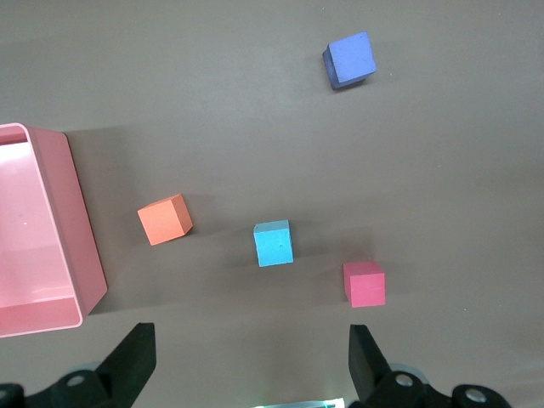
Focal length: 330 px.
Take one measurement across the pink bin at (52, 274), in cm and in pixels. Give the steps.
Real size ≈ 32.0 cm
Edge pixels: (53, 131), (53, 329)
Size in pixels = 329 - 131 = 198 px
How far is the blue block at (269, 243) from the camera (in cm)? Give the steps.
Real size ≈ 5.7 cm
Edge pixels: (256, 245), (290, 240)
Size in pixels = √((290 - 256)² + (245 - 240)²) = 34 px
Depth = focal length · real size / size in pixels = 330 · 5.7 / 34 = 55.3 cm
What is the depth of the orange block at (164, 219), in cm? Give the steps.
Real size ≈ 7.9 cm
Edge pixels: (143, 228), (188, 211)
Size in pixels = √((188 - 143)² + (228 - 211)²) = 48 px
Depth = focal length · real size / size in pixels = 330 · 7.9 / 48 = 54.3 cm
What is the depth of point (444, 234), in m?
0.60
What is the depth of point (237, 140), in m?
0.57
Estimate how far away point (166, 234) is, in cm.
53.6
